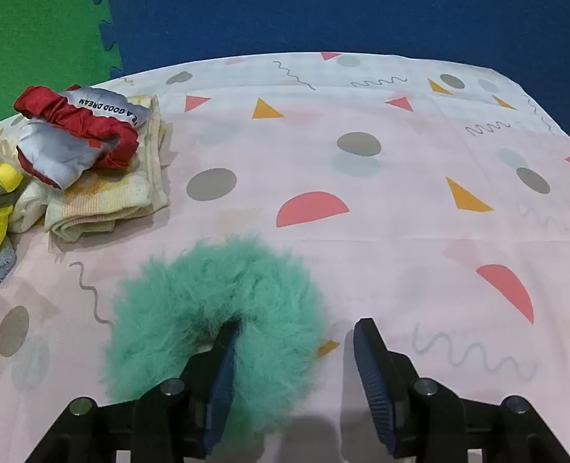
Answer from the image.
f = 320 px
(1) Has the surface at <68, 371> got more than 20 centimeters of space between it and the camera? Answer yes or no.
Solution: No.
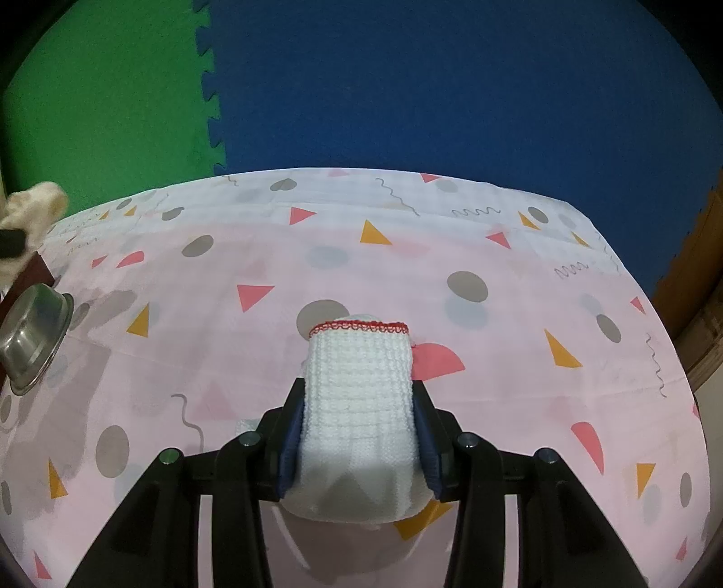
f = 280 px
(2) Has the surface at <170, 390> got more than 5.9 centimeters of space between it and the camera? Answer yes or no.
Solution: Yes.
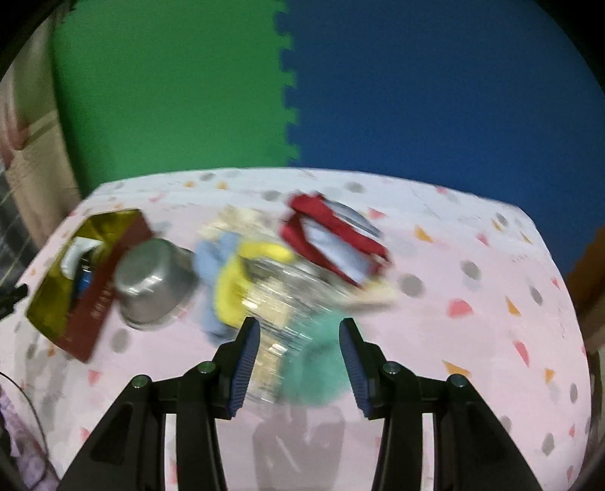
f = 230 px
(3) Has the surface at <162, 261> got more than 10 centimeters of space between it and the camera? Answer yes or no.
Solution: Yes.
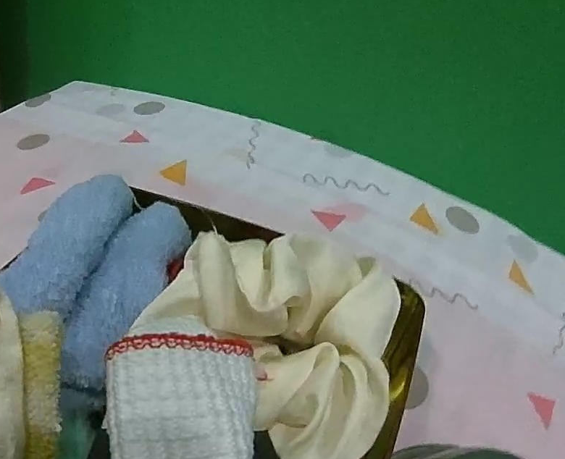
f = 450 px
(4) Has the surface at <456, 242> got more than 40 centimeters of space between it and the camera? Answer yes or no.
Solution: No.
